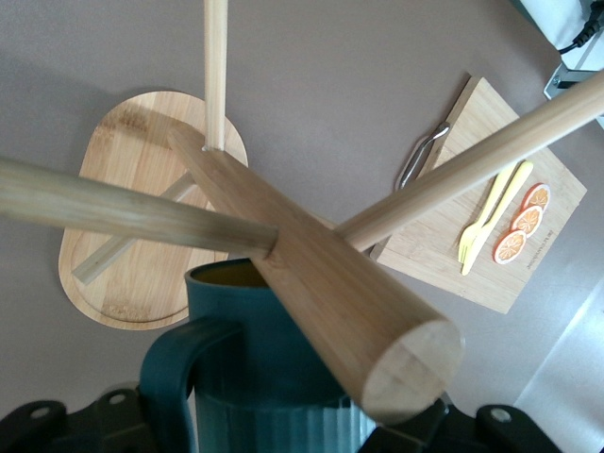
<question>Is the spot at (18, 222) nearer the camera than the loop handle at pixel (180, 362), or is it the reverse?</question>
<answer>the loop handle at pixel (180, 362)</answer>
